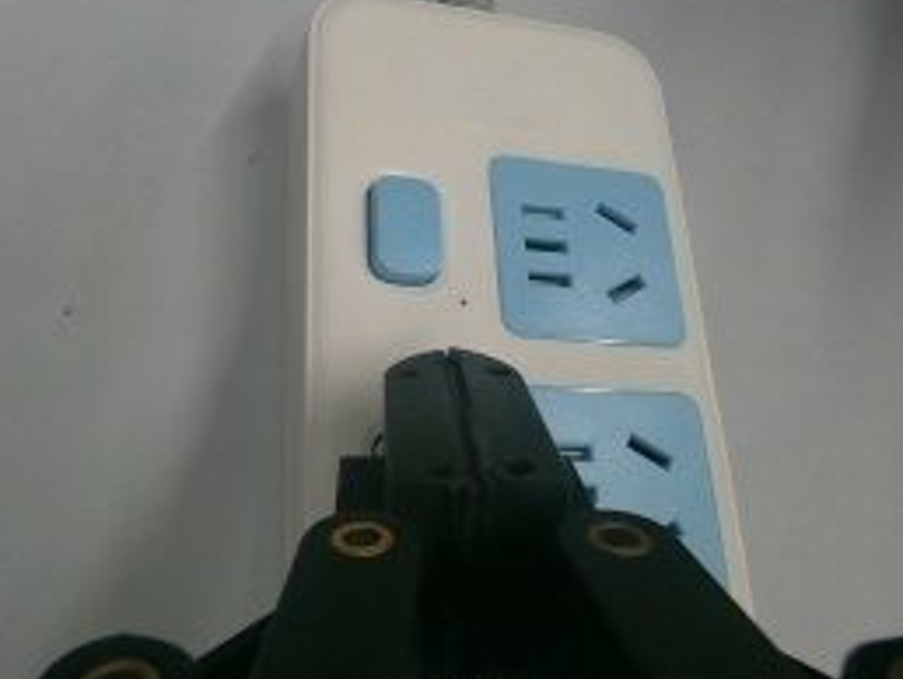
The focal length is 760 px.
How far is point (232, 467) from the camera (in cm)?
13.5
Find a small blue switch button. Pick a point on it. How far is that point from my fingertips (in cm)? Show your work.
Where the fingertips would meet: at (439, 418), depth ≈ 11.4 cm
Small blue switch button: at (404, 197), depth ≈ 12.5 cm
Forward = object depth − fingertip depth = 12.5 − 11.4 = 1.1 cm
Right of the fingertips ≈ -0.5 cm
Down from the fingertips ≈ -3.5 cm
Straight-line distance = √(forward² + right² + down²) = √(1.1² + (-0.5)² + (-3.5)²) = 3.7 cm
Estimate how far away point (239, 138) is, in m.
0.157
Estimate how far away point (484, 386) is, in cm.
9.0
